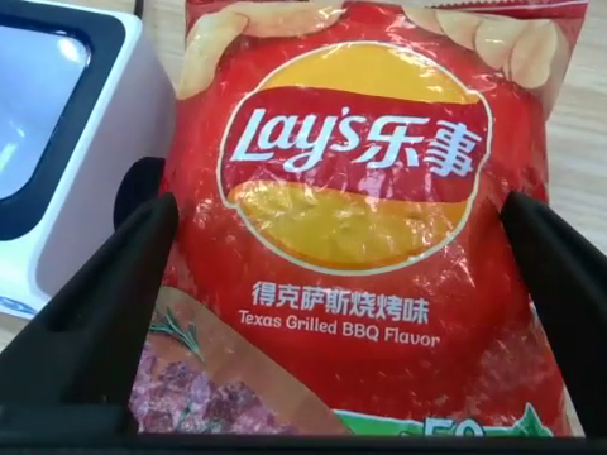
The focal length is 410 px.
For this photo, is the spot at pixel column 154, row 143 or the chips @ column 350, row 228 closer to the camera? The chips @ column 350, row 228.
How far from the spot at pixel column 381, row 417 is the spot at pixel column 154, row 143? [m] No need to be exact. 0.13m.
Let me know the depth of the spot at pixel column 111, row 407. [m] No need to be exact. 0.06m.
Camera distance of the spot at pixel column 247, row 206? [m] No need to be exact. 0.11m.
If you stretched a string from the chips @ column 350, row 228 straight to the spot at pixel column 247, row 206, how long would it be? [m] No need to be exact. 0.03m.
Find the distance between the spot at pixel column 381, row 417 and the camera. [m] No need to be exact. 0.10m.
